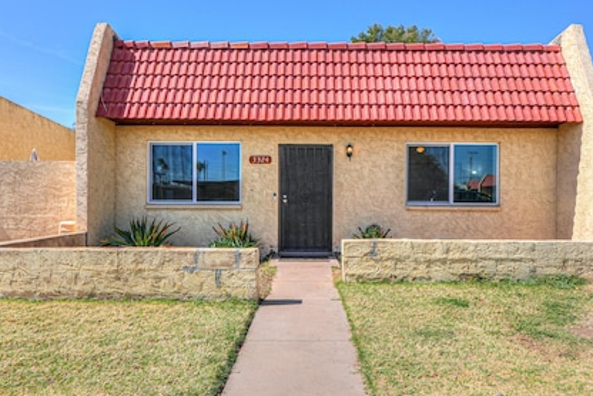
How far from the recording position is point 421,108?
910cm

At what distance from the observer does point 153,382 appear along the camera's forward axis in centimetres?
352

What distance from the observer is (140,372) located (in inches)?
146

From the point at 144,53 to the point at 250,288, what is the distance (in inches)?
270

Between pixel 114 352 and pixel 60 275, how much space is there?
2.49 meters

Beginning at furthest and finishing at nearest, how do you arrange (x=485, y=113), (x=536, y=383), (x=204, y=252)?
(x=485, y=113)
(x=204, y=252)
(x=536, y=383)

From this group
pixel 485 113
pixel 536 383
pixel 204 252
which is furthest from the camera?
pixel 485 113

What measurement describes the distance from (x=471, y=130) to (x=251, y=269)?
20.9 feet

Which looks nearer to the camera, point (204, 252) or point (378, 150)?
point (204, 252)

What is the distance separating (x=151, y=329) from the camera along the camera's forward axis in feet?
15.7

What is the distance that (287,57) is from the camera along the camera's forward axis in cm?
1011

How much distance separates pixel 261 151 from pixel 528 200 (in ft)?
20.1

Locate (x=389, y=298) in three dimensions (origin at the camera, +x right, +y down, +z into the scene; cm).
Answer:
(132, 141, 597)

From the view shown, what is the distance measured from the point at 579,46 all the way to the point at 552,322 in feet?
23.2

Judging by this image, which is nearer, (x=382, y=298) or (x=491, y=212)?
(x=382, y=298)

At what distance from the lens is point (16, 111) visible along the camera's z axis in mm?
17557

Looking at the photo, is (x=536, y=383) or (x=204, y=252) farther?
(x=204, y=252)

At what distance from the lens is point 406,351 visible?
4.15 m

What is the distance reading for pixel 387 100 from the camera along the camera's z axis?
9232 millimetres

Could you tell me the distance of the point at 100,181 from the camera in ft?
30.1

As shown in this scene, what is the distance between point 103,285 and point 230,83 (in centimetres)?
533

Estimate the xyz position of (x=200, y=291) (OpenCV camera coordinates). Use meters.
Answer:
(-1.32, 1.28, 5.93)

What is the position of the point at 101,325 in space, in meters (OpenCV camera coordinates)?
(-2.20, 1.44, 4.93)
